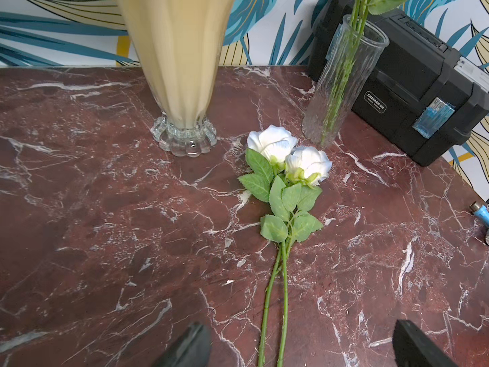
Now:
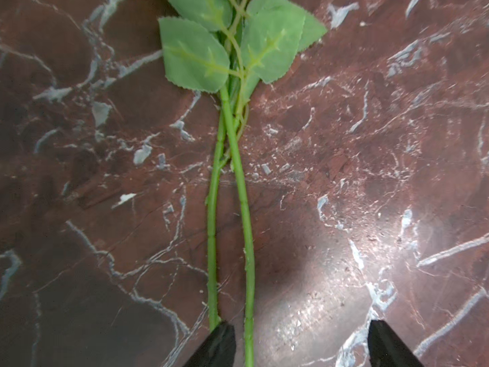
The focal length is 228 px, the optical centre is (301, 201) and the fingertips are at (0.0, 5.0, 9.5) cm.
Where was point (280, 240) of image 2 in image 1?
[298, 317]
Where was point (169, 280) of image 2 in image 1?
[240, 330]
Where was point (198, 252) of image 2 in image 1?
[257, 317]
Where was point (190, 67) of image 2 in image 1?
[272, 231]
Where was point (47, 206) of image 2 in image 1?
[193, 279]
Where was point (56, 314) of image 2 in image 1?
[178, 340]
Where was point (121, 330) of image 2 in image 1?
[209, 357]
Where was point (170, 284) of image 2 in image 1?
[240, 332]
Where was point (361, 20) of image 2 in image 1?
[336, 224]
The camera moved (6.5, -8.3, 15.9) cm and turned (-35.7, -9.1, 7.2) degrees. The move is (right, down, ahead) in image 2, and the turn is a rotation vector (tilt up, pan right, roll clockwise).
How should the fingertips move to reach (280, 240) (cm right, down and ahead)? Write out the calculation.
In image 1: (298, 317)
Lens distortion: small, but non-square pixels can throw off triangulation
Depth by eye ≈ 15.2 cm
Right of the camera = (x - centre x) · depth / focal length = (280 - 301) · 15.2 / 228 = -1.4 cm
Down from the camera = (y - centre y) · depth / focal length = (240 - 201) · 15.2 / 228 = 2.6 cm
From the fingertips = (right, down, depth) - fingertips = (-1.4, 2.6, 15.2) - (0.0, 5.0, 9.5) = (-1.4, -2.4, 5.7) cm
Between the fingers? no
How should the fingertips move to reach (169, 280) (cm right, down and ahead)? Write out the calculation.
In image 1: (240, 330)
Lens distortion: small
Without the rotation = (240, 330) rotated by (35.7, 9.1, -7.2) degrees = (289, 179)
Shift in x = 289 - 169 = 120 px
Pixels from centre = 289 - 301 = -12 px
Depth = (focal length · move right - pixels from centre · move ahead) / shift = (228 · 6.5 - (-12) · 15.9) / 120 = (1482 - (-190.8)) / 120 = 1672.8 / 120 = 13.9 cm
Right of the camera ≈ -8.1 cm
Down from the camera ≈ 4.6 cm
From the fingertips = (right, down, depth) - fingertips = (-8.1, 4.6, 13.9) - (0.0, 5.0, 9.5) = (-8.1, -0.4, 4.4) cm
Between the fingers? no
